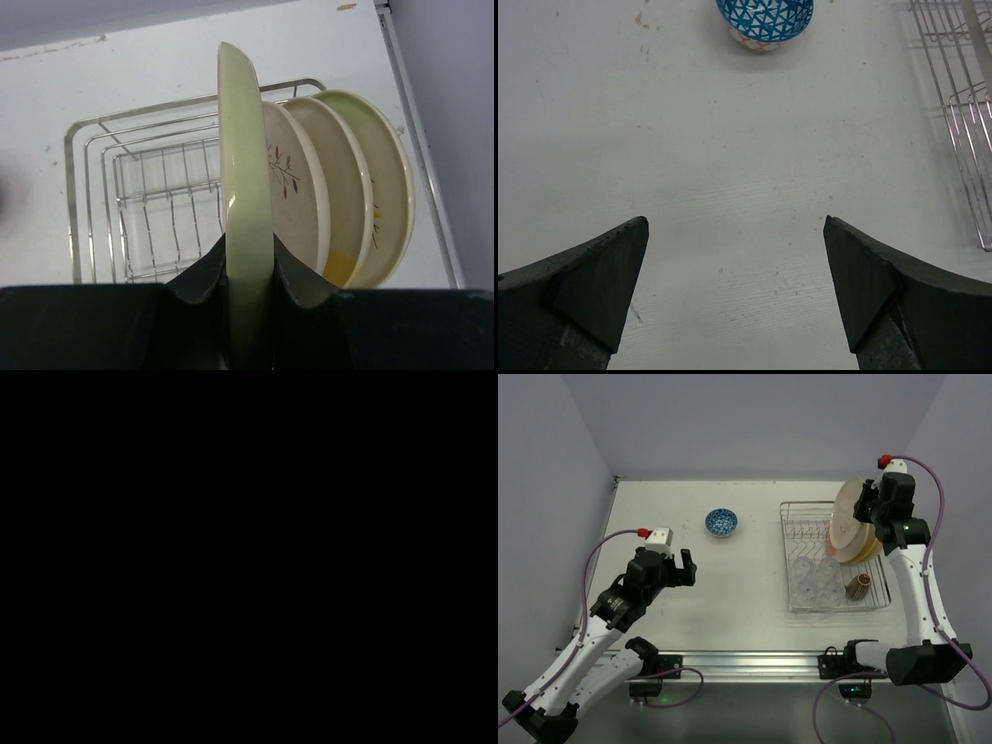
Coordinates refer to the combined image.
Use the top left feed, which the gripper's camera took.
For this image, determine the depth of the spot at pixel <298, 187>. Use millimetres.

242

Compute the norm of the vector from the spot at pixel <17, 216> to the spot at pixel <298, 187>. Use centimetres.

43.2

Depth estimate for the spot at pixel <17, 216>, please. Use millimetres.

440

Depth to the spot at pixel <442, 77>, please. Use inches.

16.7

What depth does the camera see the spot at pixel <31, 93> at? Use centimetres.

47.4

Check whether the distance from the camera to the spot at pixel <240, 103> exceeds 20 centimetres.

no

